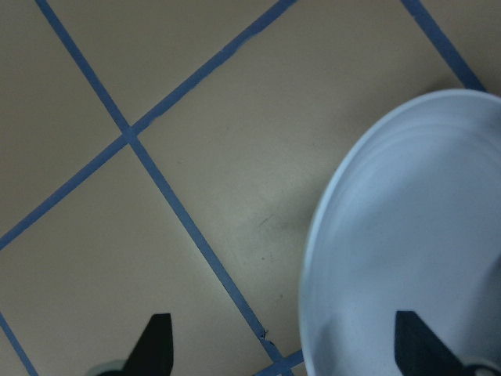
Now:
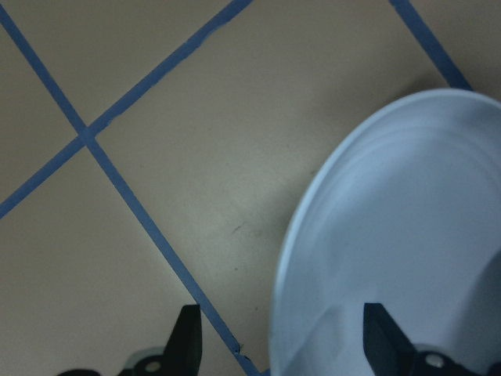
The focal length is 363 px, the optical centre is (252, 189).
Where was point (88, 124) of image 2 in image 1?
[131, 124]
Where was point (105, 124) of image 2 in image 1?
[146, 124]
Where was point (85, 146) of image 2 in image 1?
[128, 144]
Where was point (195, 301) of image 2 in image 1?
[224, 288]
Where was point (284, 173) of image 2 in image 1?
[309, 169]
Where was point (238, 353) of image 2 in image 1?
[263, 338]
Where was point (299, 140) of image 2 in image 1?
[324, 139]
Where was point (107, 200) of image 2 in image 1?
[146, 194]
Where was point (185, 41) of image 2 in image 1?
[221, 50]
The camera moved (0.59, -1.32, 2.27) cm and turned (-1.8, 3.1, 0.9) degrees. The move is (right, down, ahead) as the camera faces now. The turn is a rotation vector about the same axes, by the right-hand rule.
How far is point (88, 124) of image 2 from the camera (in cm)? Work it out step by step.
Match in image 1: (131, 124)
Lens distortion: small
Corrected for the turn = (131, 124) rotated by (1.8, -3.1, -0.9) degrees = (107, 113)
Disparity in x = 107 - 88 = 19 px
Pixels from centre = 107 - 252 = -145 px
Depth = (focal length * move right - pixels from centre * move ahead) / disparity = (363 * 0.59 - (-145) * 2.27) / 19 = (214.17 - (-329.15)) / 19 = 543.32 / 19 = 28.6 cm
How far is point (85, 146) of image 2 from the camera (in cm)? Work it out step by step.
Match in image 1: (128, 144)
Lens distortion: small
Corrected for the turn = (128, 144) rotated by (1.8, -3.1, -0.9) degrees = (104, 133)
Disparity in x = 104 - 85 = 19 px
Pixels from centre = 104 - 252 = -148 px
Depth = (focal length * move right - pixels from centre * move ahead) / disparity = (363 * 0.59 - (-148) * 2.27) / 19 = (214.17 - (-335.96)) / 19 = 550.13 / 19 = 29.0 cm
